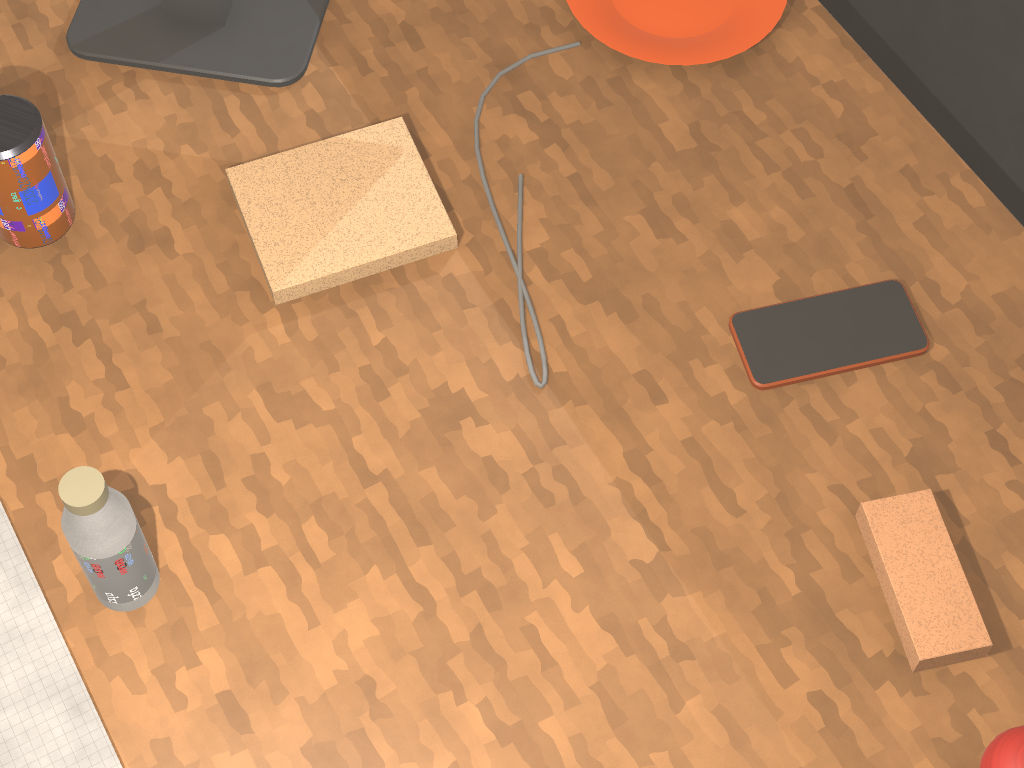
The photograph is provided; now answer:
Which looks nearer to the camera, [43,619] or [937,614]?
[937,614]

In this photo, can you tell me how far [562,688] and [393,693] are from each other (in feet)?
0.391

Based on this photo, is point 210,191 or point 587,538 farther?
point 210,191

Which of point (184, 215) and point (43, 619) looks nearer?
point (184, 215)

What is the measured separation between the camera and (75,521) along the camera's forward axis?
1.070m

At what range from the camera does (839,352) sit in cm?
128.2

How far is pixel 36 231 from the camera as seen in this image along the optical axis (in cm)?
131.7

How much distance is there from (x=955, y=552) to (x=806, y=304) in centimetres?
24.3

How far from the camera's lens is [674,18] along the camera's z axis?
147.1cm

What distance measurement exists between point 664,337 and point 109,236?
0.467 meters

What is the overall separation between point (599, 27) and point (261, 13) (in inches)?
12.00

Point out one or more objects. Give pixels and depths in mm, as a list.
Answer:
- phone (828, 334): 1291 mm

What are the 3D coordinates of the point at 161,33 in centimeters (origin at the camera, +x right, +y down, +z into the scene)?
(-31.3, -31.3, 145.0)

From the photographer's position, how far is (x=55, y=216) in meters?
1.318

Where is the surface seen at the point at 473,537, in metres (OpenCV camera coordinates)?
(-0.029, 0.114, 1.206)

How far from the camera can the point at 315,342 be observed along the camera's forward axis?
1294mm

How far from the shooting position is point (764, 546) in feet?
3.950

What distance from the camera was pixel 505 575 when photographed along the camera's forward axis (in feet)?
3.905
